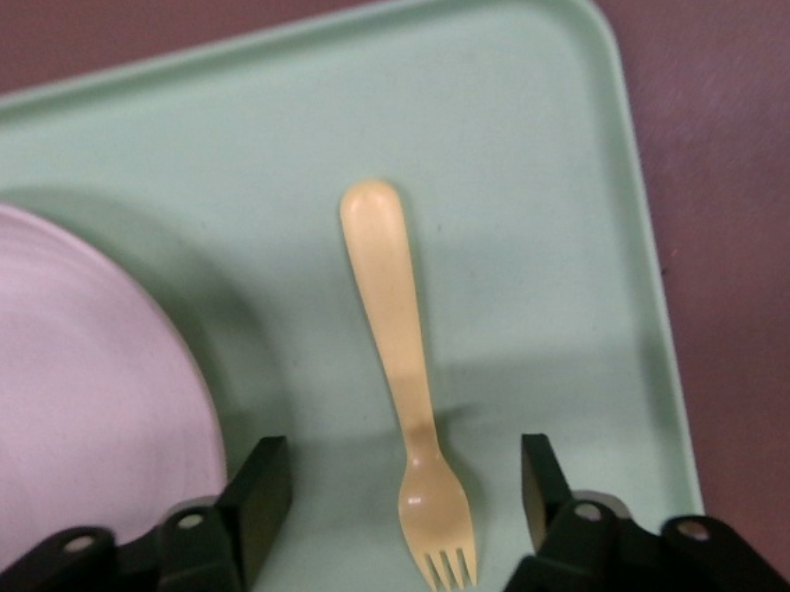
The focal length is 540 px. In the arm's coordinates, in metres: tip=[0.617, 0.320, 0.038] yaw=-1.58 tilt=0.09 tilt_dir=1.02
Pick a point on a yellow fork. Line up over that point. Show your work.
Yellow fork: at (406, 375)
Where the gripper would land: (416, 419)
Error right in the picture ≈ -0.003 m
Error up in the picture ≈ 0.016 m
Picture right, in the arm's axes = (cos(yaw), sin(yaw)) = (cos(-1.58), sin(-1.58)) = (-0.009, -1.000)
Picture up, in the arm's axes = (-sin(yaw), cos(yaw)) = (1.000, -0.009)
Move = error right × picture right + error up × picture up = -0.003 × (-0.009, -1.000) + 0.016 × (1.000, -0.009) = (0.016, 0.003) m
Goal = tip + move = (0.617, 0.320) + (0.016, 0.003) = (0.633, 0.323) m
Distance to move = √(0.016² + 0.003²) = 0.016 m
Lined up before the move (within 0.02 m)? 0.016 < 0.02, so yes
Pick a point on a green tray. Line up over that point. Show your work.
Green tray: at (535, 174)
Where the gripper would land: (416, 419)
Error right in the picture ≈ 0.042 m
Error up in the picture ≈ 0.086 m
Picture right, in the arm's axes = (cos(yaw), sin(yaw)) = (cos(-1.58), sin(-1.58)) = (-0.009, -1.000)
Picture up, in the arm's axes = (-sin(yaw), cos(yaw)) = (1.000, -0.009)
Move = error right × picture right + error up × picture up = 0.042 × (-0.009, -1.000) + 0.086 × (1.000, -0.009) = (0.086, -0.043) m
Goal = tip + move = (0.617, 0.320) + (0.086, -0.043) = (0.703, 0.277) m
Distance to move = √(0.086² + (-0.043)²) = 0.096 m
Lined up before the move (within 0.02 m)? 0.096 ≥ 0.02, so no
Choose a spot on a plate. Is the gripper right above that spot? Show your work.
Plate: at (75, 399)
Where the gripper would land: (416, 419)
Error right in the picture ≈ -0.129 m
Error up in the picture ≈ 0.006 m
Picture right, in the arm's axes = (cos(yaw), sin(yaw)) = (cos(-1.58), sin(-1.58)) = (-0.009, -1.000)
Picture up, in the arm's axes = (-sin(yaw), cos(yaw)) = (1.000, -0.009)
Move = error right × picture right + error up × picture up = -0.129 × (-0.009, -1.000) + 0.006 × (1.000, -0.009) = (0.007, 0.129) m
Goal = tip + move = (0.617, 0.320) + (0.007, 0.129) = (0.624, 0.449) m
Distance to move = √(0.007² + 0.129²) = 0.129 m
Lined up (within 0.02 m)? 0.129 ≥ 0.02, so no
